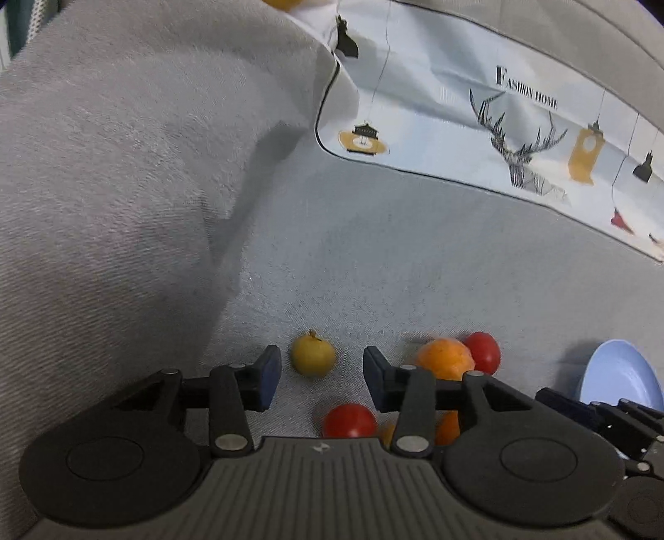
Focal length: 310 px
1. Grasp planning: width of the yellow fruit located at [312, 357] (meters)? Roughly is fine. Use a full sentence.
Edge to edge, the yellow fruit located at [312, 357] spans 0.03 m.
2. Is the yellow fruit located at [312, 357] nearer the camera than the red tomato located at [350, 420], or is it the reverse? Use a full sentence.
From the camera's viewpoint, the closer of the yellow fruit located at [312, 357] and the red tomato located at [350, 420] is the red tomato.
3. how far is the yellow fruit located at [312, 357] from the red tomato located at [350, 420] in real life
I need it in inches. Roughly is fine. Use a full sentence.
The 3D distance between the red tomato located at [350, 420] and the yellow fruit located at [312, 357] comes to 2 in.
